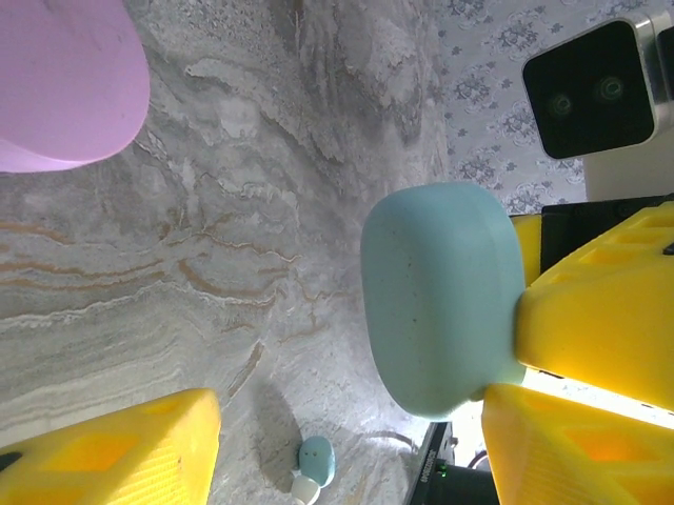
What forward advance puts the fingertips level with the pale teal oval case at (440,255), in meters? 0.010 meters.
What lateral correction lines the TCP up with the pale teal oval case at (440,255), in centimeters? 1.9 centimeters right.
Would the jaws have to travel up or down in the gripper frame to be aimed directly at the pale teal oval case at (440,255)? Up.
